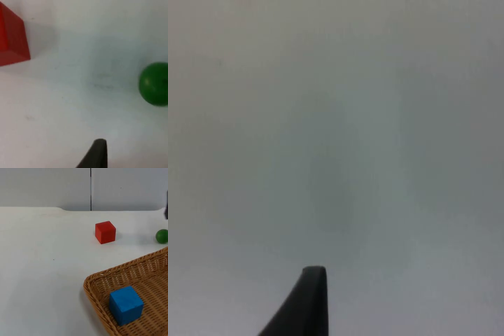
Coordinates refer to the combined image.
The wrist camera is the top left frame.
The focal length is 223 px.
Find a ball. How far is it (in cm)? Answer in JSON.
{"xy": [161, 83], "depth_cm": 21.2}
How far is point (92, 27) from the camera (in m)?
0.261
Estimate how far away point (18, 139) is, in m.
0.250
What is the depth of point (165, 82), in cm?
21.2
